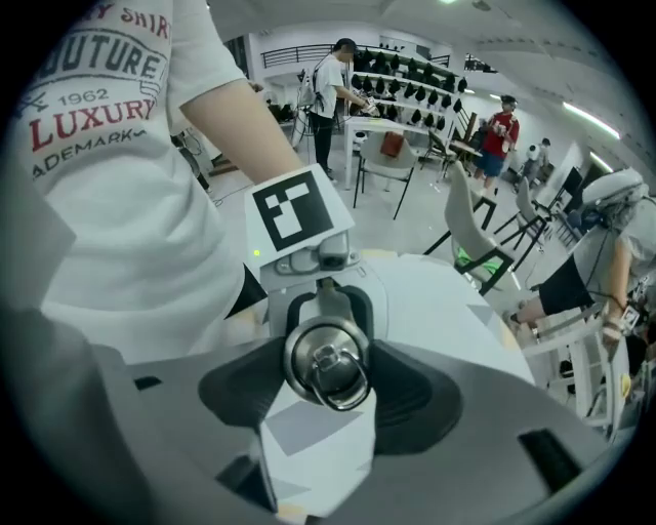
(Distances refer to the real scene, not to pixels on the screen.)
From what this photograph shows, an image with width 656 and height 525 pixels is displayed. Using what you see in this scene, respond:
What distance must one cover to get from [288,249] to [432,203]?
7.222ft

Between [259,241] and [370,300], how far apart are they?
116mm

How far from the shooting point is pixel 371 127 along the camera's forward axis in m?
1.168

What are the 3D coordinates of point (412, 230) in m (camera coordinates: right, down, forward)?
(0.827, -0.325, 1.426)

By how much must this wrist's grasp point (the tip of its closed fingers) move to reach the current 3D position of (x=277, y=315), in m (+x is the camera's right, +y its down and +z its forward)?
(-0.045, -0.001, 0.035)

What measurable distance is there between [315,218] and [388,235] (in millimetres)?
1405

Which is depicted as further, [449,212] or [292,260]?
[449,212]

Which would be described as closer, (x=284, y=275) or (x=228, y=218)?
(x=284, y=275)

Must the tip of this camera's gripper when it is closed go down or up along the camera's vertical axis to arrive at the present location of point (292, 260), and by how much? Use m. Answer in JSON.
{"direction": "up", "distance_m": 0.054}

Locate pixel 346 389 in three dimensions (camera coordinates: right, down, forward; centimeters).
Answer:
(1.0, 8.2, 8.2)

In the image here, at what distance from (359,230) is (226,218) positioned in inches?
61.40

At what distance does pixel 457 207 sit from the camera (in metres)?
0.552

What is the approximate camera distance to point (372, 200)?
1.687m

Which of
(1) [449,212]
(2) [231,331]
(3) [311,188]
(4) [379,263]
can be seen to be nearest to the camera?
(3) [311,188]

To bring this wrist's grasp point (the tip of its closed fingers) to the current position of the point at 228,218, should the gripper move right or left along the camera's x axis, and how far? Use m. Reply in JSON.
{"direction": "left", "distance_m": 1.224}

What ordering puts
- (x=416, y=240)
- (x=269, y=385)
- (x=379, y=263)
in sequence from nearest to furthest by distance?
1. (x=269, y=385)
2. (x=379, y=263)
3. (x=416, y=240)

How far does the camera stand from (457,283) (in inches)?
10.00

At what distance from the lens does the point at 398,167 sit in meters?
1.021

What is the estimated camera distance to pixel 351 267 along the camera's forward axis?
15.0 cm

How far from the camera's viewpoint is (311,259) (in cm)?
13.6

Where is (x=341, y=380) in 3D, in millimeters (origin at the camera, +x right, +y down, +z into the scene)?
(7, 75, 82)

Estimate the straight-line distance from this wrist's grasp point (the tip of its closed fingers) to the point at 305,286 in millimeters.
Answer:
52

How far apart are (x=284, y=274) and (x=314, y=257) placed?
33mm

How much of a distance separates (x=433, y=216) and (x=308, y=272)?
1936 mm

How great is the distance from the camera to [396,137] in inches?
32.05

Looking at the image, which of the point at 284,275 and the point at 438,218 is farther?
the point at 438,218

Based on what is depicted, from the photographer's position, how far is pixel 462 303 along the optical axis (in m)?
0.229
